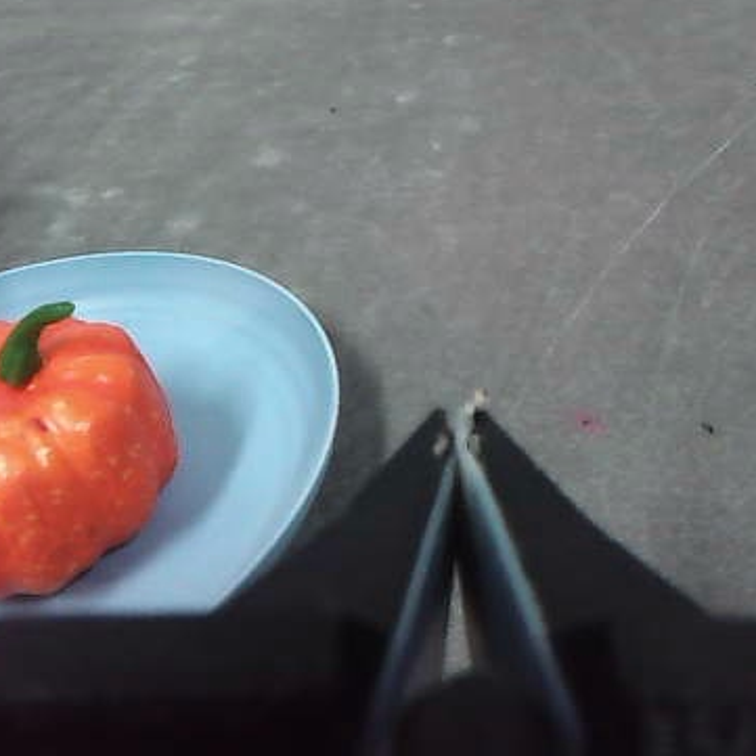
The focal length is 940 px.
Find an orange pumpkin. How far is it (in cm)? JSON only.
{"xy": [15, 453], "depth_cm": 23.4}
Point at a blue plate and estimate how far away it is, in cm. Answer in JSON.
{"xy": [264, 359], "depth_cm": 32.8}
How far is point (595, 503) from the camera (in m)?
0.27
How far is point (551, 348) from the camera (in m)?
0.33
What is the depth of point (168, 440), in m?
0.28
